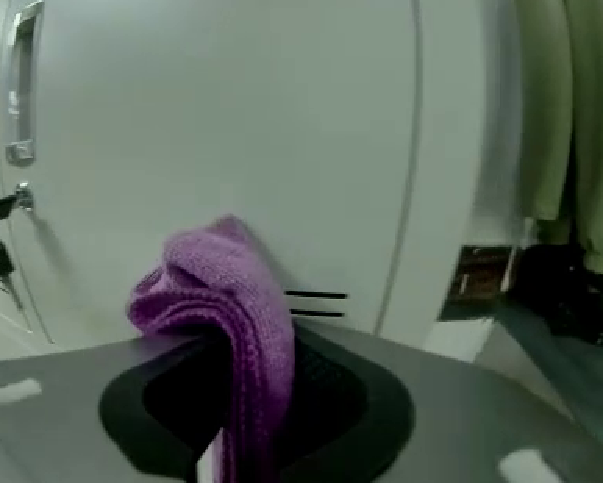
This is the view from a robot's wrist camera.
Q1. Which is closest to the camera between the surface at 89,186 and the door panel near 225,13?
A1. The door panel near 225,13, by the look of it.

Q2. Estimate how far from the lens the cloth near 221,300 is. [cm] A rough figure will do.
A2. I'd estimate 9 cm.

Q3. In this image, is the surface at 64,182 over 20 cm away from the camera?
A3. no

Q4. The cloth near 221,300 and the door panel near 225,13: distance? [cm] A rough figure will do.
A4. Roughly 12 cm.

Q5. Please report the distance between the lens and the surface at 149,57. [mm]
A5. About 69 mm.

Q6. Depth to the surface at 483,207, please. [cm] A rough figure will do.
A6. Somewhere near 52 cm.

